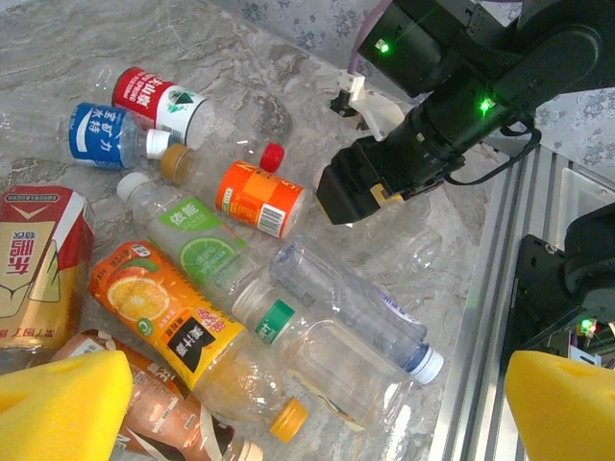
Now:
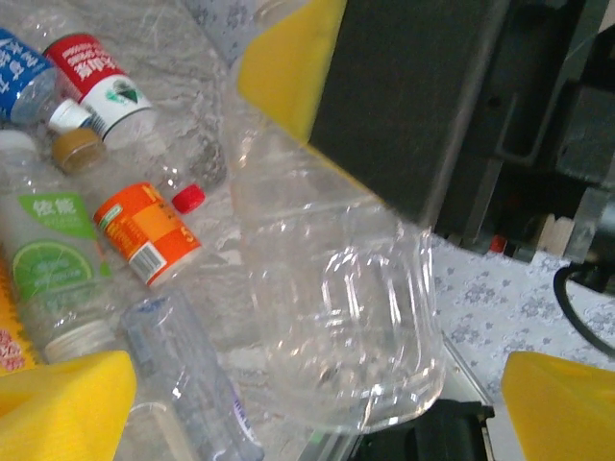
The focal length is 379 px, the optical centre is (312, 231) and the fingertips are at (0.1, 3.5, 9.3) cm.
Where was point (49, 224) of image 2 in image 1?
[187, 227]
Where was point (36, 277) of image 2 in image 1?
[200, 267]
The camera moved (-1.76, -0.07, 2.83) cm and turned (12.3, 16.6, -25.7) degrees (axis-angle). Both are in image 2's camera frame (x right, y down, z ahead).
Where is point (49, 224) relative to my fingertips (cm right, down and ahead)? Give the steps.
Same point in image 1: (187, 227)
Lens distortion: small
Corrected for the turn = (187, 227) rotated by (-12.3, -16.6, 25.7) degrees = (49, 223)
Shift in y = 223 − 224 = -1 px, too small to triangulate
Estimated depth ≈ 26.0 cm
Right of the camera ≈ -18.3 cm
Down from the camera ≈ -0.5 cm
From the fingertips = (right, down, depth) − fingertips = (-18.3, -0.5, 26.0) − (0.1, 3.5, 9.3) = (-18.4, -4.0, 16.7) cm
Between the fingers? no
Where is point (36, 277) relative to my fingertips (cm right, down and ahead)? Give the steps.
Same point in image 1: (200, 267)
Lens distortion: small
Corrected for the turn = (200, 267) rotated by (-12.3, -16.6, 25.7) degrees = (37, 271)
Shift in y = 271 − 277 = -6 px, too small to triangulate
Estimated depth ≈ 24.2 cm
Right of the camera ≈ -17.9 cm
Down from the camera ≈ 3.0 cm
From the fingertips = (right, down, depth) − fingertips = (-17.9, 3.0, 24.2) − (0.1, 3.5, 9.3) = (-18.0, -0.5, 14.9) cm
Between the fingers? no
